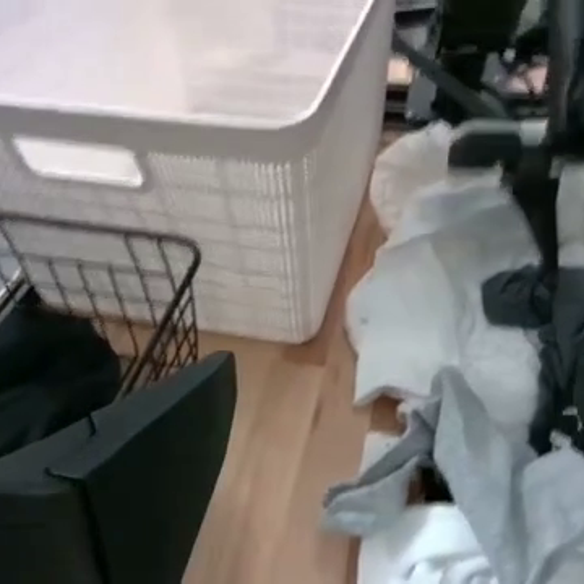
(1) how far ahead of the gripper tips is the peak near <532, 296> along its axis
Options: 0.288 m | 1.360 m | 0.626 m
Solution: 0.288 m
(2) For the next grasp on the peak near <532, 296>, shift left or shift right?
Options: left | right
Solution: right
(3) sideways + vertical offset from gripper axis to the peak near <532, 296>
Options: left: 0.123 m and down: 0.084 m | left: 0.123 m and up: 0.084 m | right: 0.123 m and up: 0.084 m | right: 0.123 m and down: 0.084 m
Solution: right: 0.123 m and down: 0.084 m
